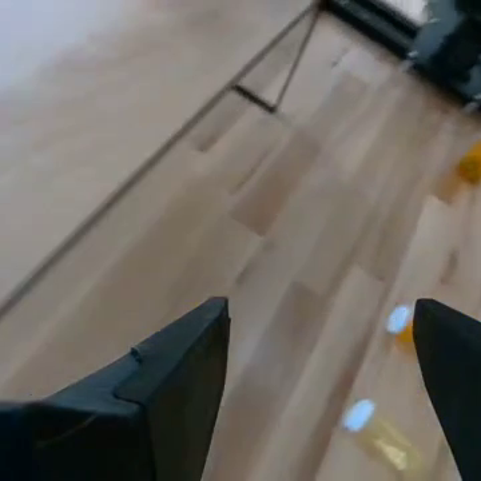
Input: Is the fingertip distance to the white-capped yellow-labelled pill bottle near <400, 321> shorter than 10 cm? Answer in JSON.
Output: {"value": false}
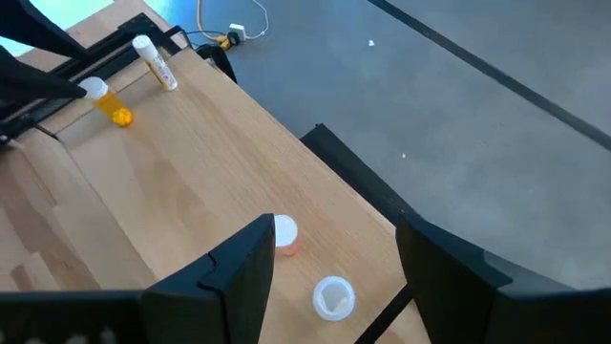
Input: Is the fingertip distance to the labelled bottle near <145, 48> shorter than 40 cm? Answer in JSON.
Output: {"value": true}
